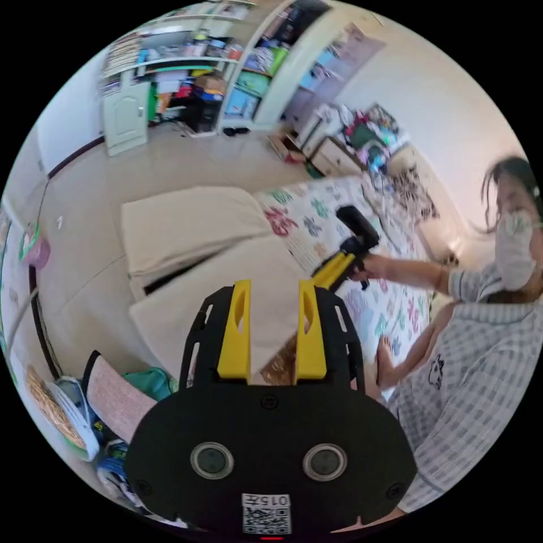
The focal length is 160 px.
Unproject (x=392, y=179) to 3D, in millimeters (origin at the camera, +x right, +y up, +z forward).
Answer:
(1154, 948, 1118)

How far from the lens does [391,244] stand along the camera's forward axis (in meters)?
0.770

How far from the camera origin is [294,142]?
1.430 meters

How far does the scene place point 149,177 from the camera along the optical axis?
77.9 centimetres

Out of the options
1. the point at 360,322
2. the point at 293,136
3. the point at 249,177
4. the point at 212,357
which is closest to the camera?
the point at 212,357

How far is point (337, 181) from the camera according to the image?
76.5 cm

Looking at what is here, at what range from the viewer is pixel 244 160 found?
1172mm

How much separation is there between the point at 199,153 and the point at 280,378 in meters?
1.600

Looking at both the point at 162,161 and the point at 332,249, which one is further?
the point at 162,161

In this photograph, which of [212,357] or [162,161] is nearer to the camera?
[212,357]

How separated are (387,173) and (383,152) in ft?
0.757

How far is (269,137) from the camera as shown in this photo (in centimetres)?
133.1

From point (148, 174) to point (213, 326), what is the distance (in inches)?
53.57

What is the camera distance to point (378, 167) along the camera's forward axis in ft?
3.811

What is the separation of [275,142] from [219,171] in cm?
79.0

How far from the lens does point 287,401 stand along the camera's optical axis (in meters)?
0.045

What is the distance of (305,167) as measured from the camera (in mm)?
1517

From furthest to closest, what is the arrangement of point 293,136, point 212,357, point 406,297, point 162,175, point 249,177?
1. point 293,136
2. point 249,177
3. point 162,175
4. point 406,297
5. point 212,357

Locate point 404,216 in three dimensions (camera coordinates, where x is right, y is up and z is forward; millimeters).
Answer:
(1157, 529, 1065)

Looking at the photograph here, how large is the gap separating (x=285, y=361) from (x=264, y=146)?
1.943m

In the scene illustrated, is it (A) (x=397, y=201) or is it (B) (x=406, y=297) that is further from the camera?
(A) (x=397, y=201)

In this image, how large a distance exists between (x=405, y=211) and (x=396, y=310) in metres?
1.194

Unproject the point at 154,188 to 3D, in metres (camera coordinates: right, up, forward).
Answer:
(-0.799, 0.583, 0.773)
